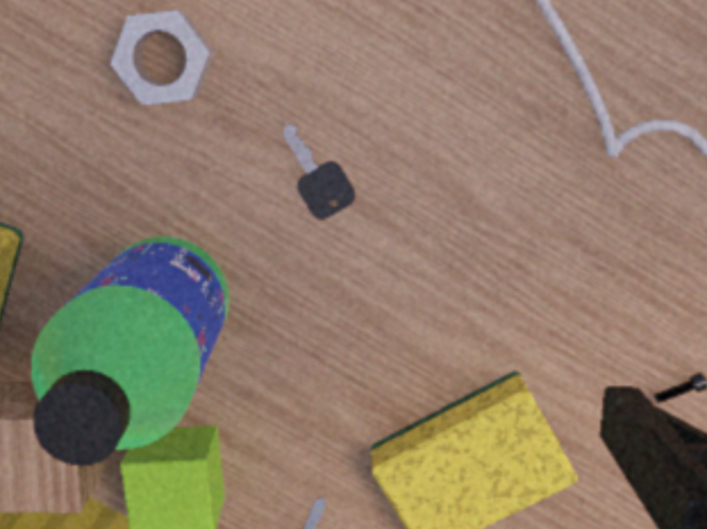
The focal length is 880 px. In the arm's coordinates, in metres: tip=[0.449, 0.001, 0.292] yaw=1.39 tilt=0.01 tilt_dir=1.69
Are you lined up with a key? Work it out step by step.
Key: pixel (319, 180)
Spot straight below the gripper: (323, 177)
Error right in the picture ≈ -0.002 m
Error up in the picture ≈ -0.001 m
Picture right, in the arm's axes = (cos(yaw), sin(yaw)) = (cos(1.39), sin(1.39)) = (0.180, 0.984)
Picture up, in the arm's axes = (-sin(yaw), cos(yaw)) = (-0.984, 0.180)
Move = error right × picture right + error up × picture up = -0.002 × (0.180, 0.984) + (-0.001) × (-0.984, 0.180) = (0.001, -0.002) m
Target = tip + move = (0.449, 0.001) + (0.001, -0.002) = (0.450, -0.001) m
Length of the move = √(0.001² + (-0.002)²) = 0.002 m
Lined up (within 0.02 m)? 0.002 < 0.02, so yes
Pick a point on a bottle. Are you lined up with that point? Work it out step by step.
Bottle: pixel (128, 350)
Spot straight below the gripper: (323, 177)
Error right in the picture ≈ -0.067 m
Error up in the picture ≈ -0.045 m
Picture right, in the arm's axes = (cos(yaw), sin(yaw)) = (cos(1.39), sin(1.39)) = (0.180, 0.984)
Picture up, in the arm's axes = (-sin(yaw), cos(yaw)) = (-0.984, 0.180)
Move = error right × picture right + error up × picture up = -0.067 × (0.180, 0.984) + (-0.045) × (-0.984, 0.180) = (0.032, -0.074) m
Target = tip + move = (0.449, 0.001) + (0.032, -0.074) = (0.481, -0.073) m
Length of the move = √(0.032² + (-0.074)²) = 0.081 m
Lined up (within 0.02 m)? 0.081 ≥ 0.02, so no
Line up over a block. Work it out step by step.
Block: pixel (23, 462)
Spot straight below the gripper: (323, 177)
Error right in the picture ≈ -0.139 m
Error up in the picture ≈ -0.129 m
Picture right, in the arm's axes = (cos(yaw), sin(yaw)) = (cos(1.39), sin(1.39)) = (0.180, 0.984)
Picture up, in the arm's axes = (-sin(yaw), cos(yaw)) = (-0.984, 0.180)
Move = error right × picture right + error up × picture up = -0.139 × (0.180, 0.984) + (-0.129) × (-0.984, 0.180) = (0.102, -0.160) m
Target = tip + move = (0.449, 0.001) + (0.102, -0.160) = (0.551, -0.159) m
Length of the move = √(0.102² + (-0.160)²) = 0.190 m
Lined up before the move (within 0.02 m)? 0.190 ≥ 0.02, so no
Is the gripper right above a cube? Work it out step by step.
Cube: pixel (173, 484)
Spot straight below the gripper: (323, 177)
Error right in the picture ≈ -0.070 m
Error up in the picture ≈ -0.144 m
Picture right, in the arm's axes = (cos(yaw), sin(yaw)) = (cos(1.39), sin(1.39)) = (0.180, 0.984)
Picture up, in the arm's axes = (-sin(yaw), cos(yaw)) = (-0.984, 0.180)
Move = error right × picture right + error up × picture up = -0.070 × (0.180, 0.984) + (-0.144) × (-0.984, 0.180) = (0.129, -0.095) m
Target = tip + move = (0.449, 0.001) + (0.129, -0.095) = (0.578, -0.094) m
Length of the move = √(0.129² + (-0.095)²) = 0.160 m
Lined up (within 0.02 m)? 0.160 ≥ 0.02, so no
